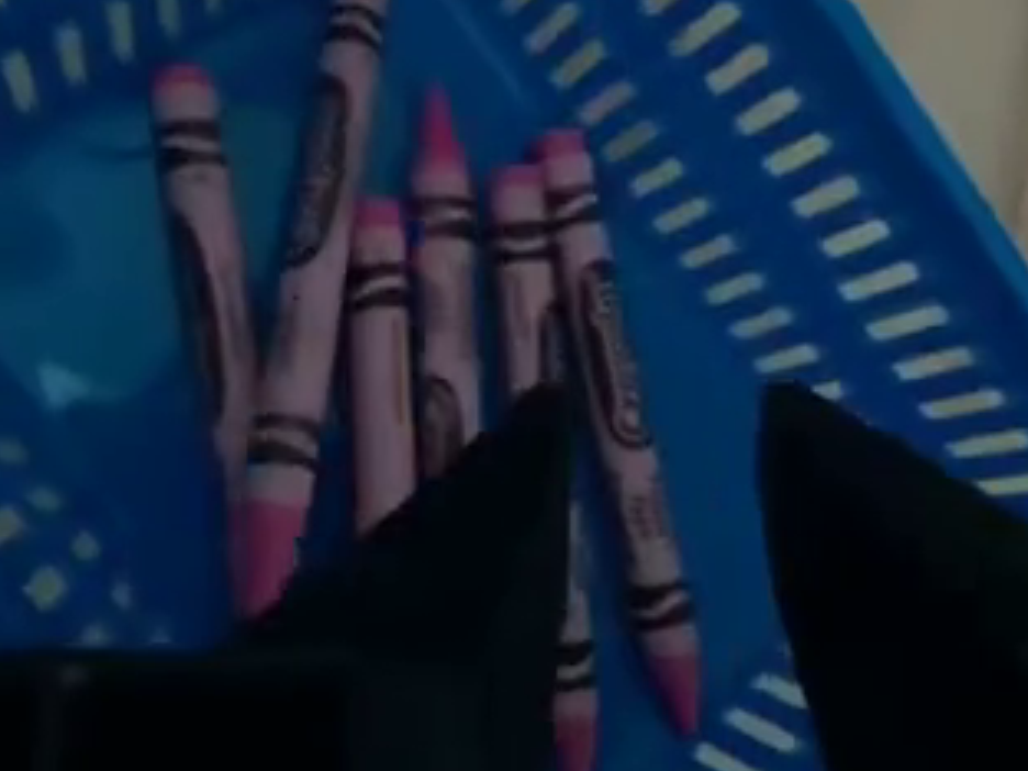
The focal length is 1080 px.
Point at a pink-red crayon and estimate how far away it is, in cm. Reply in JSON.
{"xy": [663, 611], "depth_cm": 15.6}
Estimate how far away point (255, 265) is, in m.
0.150
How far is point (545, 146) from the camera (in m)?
0.166
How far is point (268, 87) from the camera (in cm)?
15.6
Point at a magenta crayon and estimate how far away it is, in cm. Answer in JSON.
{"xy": [334, 146], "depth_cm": 15.1}
